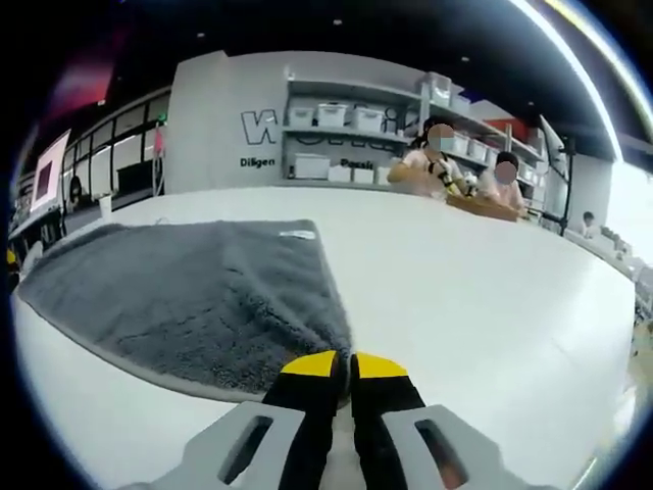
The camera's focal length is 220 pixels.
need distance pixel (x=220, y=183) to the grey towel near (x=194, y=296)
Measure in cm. 285.1 cm
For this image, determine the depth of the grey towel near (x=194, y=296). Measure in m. 0.152 m
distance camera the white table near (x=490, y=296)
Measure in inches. 7.9 in
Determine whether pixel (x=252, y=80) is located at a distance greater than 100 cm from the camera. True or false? true
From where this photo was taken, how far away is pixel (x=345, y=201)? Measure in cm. 69.0 cm
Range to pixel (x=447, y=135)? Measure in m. 1.175 m
